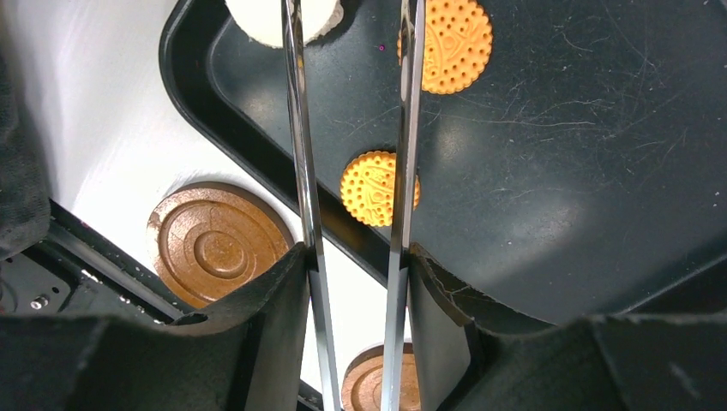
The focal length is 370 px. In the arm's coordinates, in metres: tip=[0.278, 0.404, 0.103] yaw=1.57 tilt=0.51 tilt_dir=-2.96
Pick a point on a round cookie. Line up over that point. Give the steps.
Round cookie: at (367, 180)
Where the gripper would land: (372, 184)
Offset right in the image: about -0.003 m
Offset up in the image: about 0.002 m
Image right, in the arm's axes = (cos(yaw), sin(yaw)) = (cos(1.57), sin(1.57)) = (0.001, 1.000)
Image up, in the arm's axes = (-sin(yaw), cos(yaw)) = (-1.000, 0.001)
Move = offset right * image right + offset up * image up = -0.003 * (0.001, 1.000) + 0.002 * (-1.000, 0.001) = (-0.002, -0.003) m
New position = tip + move = (0.278, 0.404) + (-0.002, -0.003) = (0.276, 0.401) m
Distance to move = sqrt((-0.002)^2 + (-0.003)^2) = 0.004 m
Lined up to begin with (within 0.02 m)? 0.004 < 0.02, so yes
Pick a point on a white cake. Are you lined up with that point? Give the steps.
White cake: at (327, 19)
Where the gripper would land: (372, 184)
Offset right in the image: about -0.020 m
Offset up in the image: about 0.088 m
Image right, in the arm's axes = (cos(yaw), sin(yaw)) = (cos(1.57), sin(1.57)) = (0.001, 1.000)
Image up, in the arm's axes = (-sin(yaw), cos(yaw)) = (-1.000, 0.001)
Move = offset right * image right + offset up * image up = -0.020 * (0.001, 1.000) + 0.088 * (-1.000, 0.001) = (-0.088, -0.020) m
New position = tip + move = (0.278, 0.404) + (-0.088, -0.020) = (0.190, 0.384) m
Distance to move = sqrt((-0.088)^2 + (-0.020)^2) = 0.090 m
Lined up (within 0.02 m)? 0.090 >= 0.02, so no
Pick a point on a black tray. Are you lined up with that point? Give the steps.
Black tray: at (571, 213)
Where the gripper would land: (372, 184)
Offset right in the image: about 0.123 m
Offset up in the image: about -0.019 m
Image right, in the arm's axes = (cos(yaw), sin(yaw)) = (cos(1.57), sin(1.57)) = (0.001, 1.000)
Image up, in the arm's axes = (-sin(yaw), cos(yaw)) = (-1.000, 0.001)
Move = offset right * image right + offset up * image up = 0.123 * (0.001, 1.000) + (-0.019) * (-1.000, 0.001) = (0.019, 0.123) m
New position = tip + move = (0.278, 0.404) + (0.019, 0.123) = (0.297, 0.527) m
Distance to move = sqrt(0.019^2 + 0.123^2) = 0.124 m
Lined up (within 0.02 m)? 0.124 >= 0.02, so no
